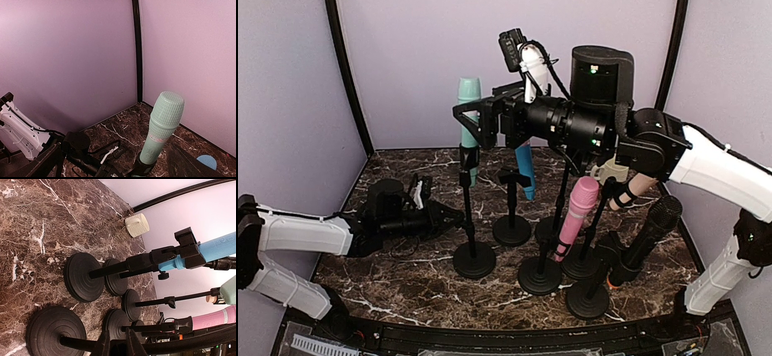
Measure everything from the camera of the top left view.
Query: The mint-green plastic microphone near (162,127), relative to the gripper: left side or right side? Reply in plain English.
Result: In this image, the mint-green plastic microphone near (162,127) sits on the gripper's right.
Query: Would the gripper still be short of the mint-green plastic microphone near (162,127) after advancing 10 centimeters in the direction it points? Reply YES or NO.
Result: NO
